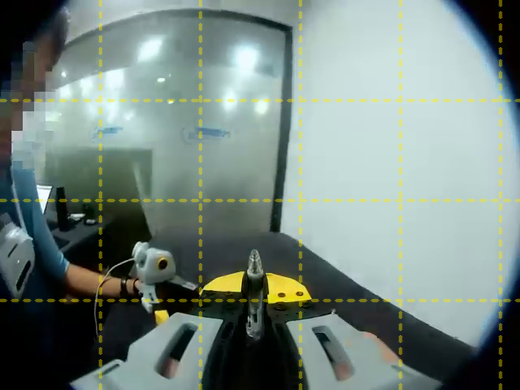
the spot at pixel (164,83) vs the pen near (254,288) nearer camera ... The pen near (254,288)
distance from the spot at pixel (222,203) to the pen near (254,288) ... 0.891 meters
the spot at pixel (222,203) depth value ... 0.980 meters
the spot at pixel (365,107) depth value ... 0.449 meters
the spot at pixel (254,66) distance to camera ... 0.907 meters
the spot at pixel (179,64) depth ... 0.760 meters
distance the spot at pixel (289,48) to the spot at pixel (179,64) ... 0.794 meters
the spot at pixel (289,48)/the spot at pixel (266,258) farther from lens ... The spot at pixel (289,48)
